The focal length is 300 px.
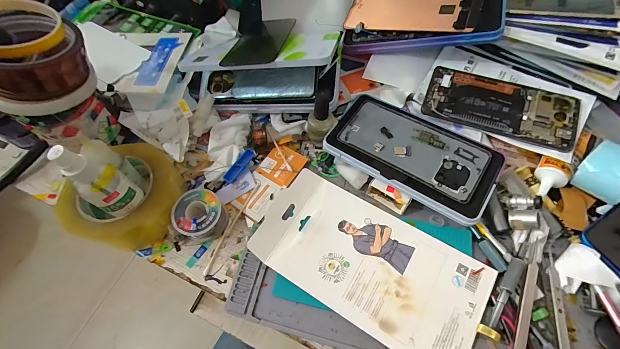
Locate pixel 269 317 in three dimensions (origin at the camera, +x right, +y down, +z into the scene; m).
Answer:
(-0.041, 0.145, 0.308)

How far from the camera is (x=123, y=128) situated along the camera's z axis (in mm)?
400

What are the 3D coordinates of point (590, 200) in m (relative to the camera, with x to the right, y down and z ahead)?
(0.304, 0.028, 0.330)

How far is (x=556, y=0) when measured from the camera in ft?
1.251

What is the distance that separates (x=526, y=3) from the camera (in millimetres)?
396

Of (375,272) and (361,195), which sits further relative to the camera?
(361,195)

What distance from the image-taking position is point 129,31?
501 mm

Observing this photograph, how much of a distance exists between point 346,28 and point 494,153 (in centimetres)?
24.6

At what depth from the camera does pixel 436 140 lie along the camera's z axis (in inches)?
13.89

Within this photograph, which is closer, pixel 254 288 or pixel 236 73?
pixel 254 288

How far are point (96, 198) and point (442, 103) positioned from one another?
38.8 cm

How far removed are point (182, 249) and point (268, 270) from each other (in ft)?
0.346

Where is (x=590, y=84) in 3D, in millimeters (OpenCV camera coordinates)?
(317, -102, 344)

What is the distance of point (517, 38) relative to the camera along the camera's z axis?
1.152ft

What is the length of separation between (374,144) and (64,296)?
120.9 cm

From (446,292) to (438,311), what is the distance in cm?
2.1

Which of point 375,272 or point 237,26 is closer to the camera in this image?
point 375,272

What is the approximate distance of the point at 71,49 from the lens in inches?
12.44

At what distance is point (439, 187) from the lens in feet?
1.080

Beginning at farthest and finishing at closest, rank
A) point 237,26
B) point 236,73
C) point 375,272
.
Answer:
point 237,26, point 236,73, point 375,272

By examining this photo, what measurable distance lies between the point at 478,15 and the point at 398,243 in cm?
27.8

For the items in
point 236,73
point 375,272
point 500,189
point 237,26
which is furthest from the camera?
point 237,26

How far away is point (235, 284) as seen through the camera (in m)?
0.323
